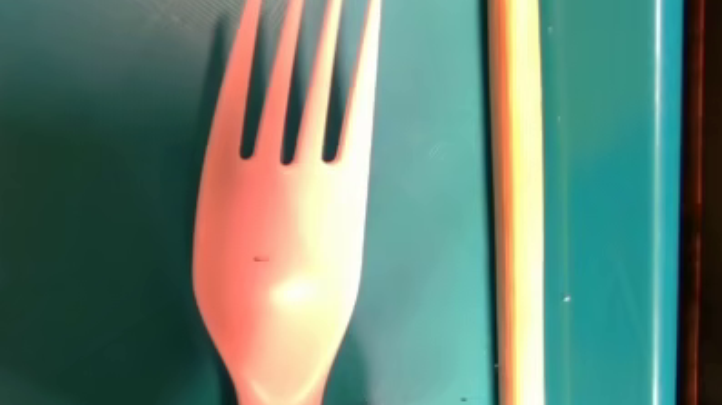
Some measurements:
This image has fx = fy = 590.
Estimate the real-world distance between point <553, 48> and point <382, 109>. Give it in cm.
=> 2.8 cm
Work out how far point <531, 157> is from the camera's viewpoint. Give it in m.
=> 0.096 m
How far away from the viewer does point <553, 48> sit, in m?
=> 0.096 m
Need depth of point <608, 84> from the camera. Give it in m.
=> 0.096 m
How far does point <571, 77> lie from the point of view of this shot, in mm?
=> 97 mm
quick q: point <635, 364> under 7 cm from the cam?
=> nope
